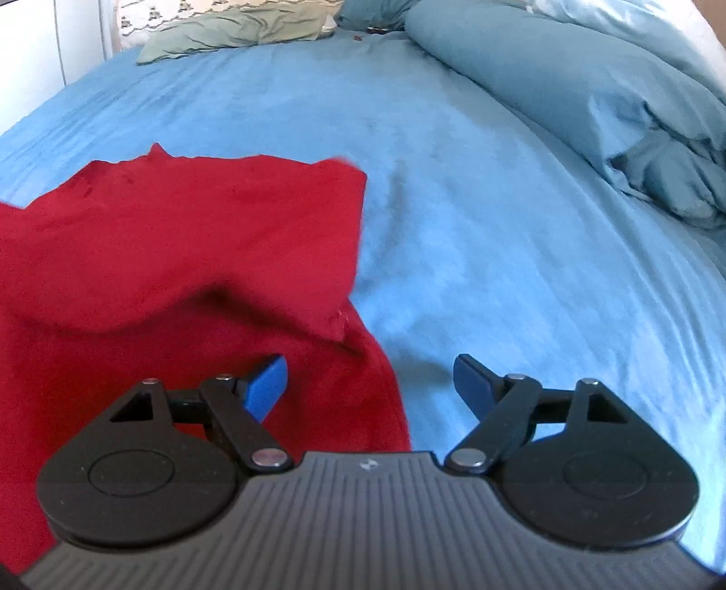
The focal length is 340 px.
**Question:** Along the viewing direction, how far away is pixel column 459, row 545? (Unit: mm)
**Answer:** 37 millimeters.

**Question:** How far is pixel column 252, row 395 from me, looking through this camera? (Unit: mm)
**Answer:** 97 millimeters.

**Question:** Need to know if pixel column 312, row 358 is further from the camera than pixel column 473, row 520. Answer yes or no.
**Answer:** Yes.

